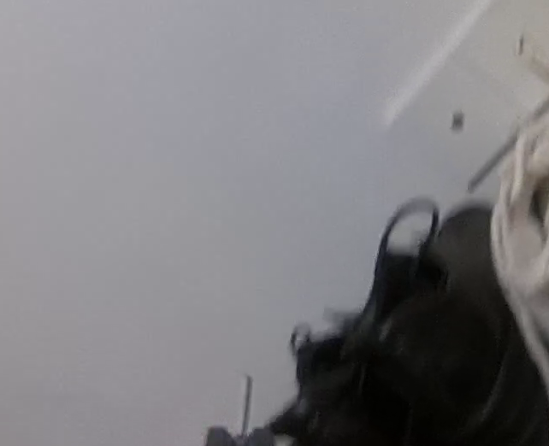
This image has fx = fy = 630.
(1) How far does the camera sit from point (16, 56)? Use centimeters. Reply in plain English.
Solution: Point (16, 56) is at a depth of 55.1 cm.
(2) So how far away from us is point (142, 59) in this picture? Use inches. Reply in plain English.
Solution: Point (142, 59) lies at roughly 21.0 in from the camera.
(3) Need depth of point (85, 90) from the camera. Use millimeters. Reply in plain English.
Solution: From where the picture was taken, point (85, 90) is about 556 mm away.
